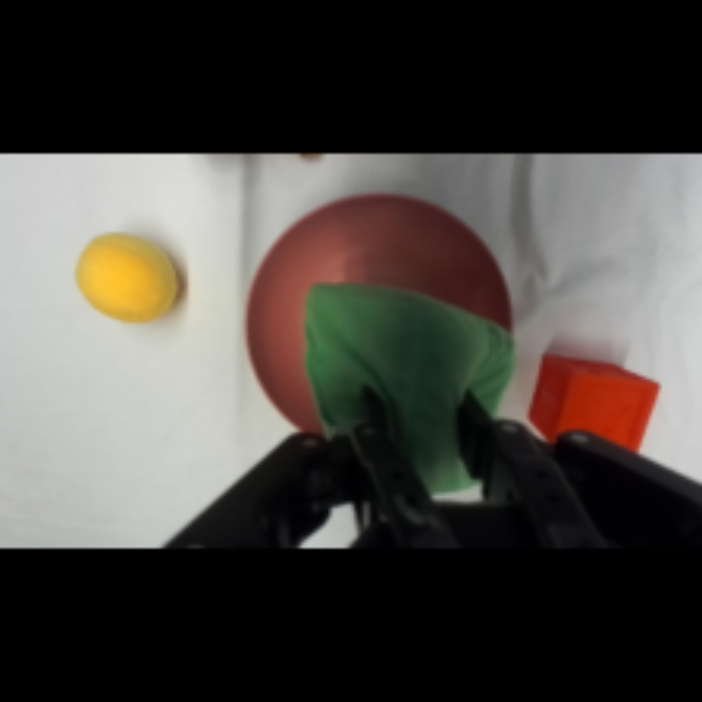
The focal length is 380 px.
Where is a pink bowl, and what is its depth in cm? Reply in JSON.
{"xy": [346, 258], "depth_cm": 29.3}
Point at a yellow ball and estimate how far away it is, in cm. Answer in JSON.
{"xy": [130, 277], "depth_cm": 26.9}
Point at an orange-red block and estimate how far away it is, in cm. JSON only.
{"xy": [593, 399], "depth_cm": 25.2}
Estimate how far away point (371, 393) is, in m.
0.148
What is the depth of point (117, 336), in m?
0.339
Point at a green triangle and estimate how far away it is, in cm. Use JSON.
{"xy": [412, 374], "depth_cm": 14.6}
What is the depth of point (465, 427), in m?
0.139
